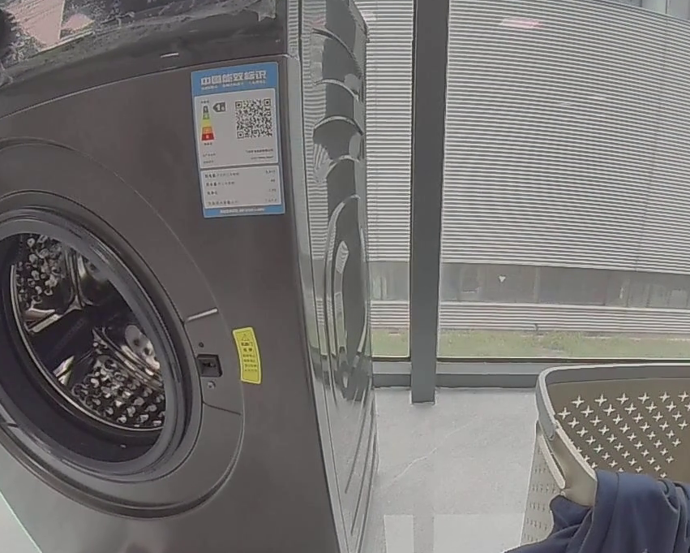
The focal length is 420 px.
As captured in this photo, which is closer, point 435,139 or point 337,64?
point 337,64

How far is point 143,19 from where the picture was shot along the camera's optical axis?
29.2 cm

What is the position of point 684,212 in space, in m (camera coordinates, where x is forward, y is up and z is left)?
(0.974, 0.228, -0.952)

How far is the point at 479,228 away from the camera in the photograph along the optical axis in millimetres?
1101

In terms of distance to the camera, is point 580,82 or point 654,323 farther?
point 654,323

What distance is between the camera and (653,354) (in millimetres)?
1104

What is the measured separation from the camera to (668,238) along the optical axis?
3.291ft

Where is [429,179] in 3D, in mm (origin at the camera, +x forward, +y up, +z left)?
(928, 218, -181)

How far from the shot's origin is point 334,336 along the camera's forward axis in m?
0.45

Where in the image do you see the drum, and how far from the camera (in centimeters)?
(79,327), 72.3 centimeters

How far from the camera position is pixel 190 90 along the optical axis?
312 mm

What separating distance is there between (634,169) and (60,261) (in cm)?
134.1

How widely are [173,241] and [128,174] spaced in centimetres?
6.8

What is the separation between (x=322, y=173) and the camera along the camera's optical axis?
0.39 metres

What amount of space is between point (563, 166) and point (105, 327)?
1.12 metres

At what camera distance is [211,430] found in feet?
1.38

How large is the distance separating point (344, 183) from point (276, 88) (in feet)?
0.69

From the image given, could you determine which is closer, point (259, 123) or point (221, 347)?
point (259, 123)
